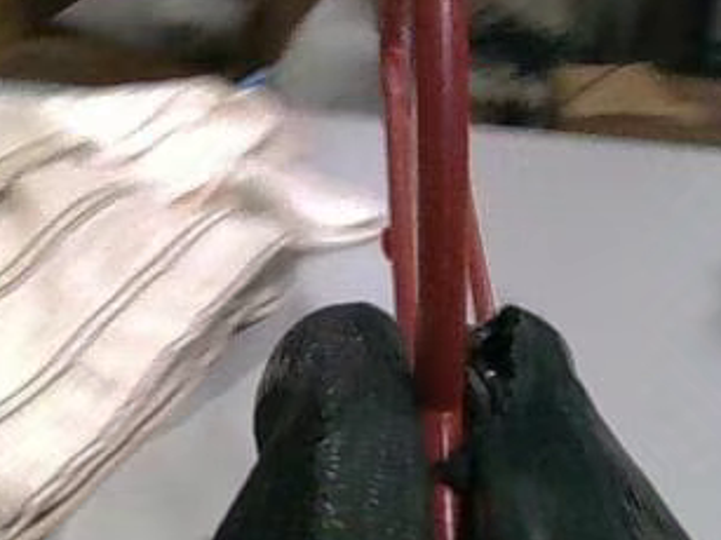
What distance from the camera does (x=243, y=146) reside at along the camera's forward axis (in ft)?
1.46

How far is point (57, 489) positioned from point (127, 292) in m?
0.08

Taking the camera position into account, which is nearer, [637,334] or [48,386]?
[48,386]

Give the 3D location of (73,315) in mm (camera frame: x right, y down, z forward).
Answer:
(-91, 15, 299)

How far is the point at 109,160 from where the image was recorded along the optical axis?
402 mm

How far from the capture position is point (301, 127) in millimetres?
564

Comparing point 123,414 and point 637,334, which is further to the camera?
point 637,334

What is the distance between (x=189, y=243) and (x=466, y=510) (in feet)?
0.90

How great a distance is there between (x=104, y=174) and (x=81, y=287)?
6.6 cm

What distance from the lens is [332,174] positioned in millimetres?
495

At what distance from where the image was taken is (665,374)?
1.106ft

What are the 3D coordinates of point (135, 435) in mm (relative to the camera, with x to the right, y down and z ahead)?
(-67, 50, 282)

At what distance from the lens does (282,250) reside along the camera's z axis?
1.158 ft

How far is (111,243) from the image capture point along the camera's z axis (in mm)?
328

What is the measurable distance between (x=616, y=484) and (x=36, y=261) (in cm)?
28.0

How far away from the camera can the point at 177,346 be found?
29.8 centimetres

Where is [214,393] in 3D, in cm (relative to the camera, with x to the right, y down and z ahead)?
(-4.7, 4.1, 30.8)

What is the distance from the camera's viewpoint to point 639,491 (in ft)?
0.22

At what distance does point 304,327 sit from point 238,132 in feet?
1.24

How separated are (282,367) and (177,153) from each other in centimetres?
35.5
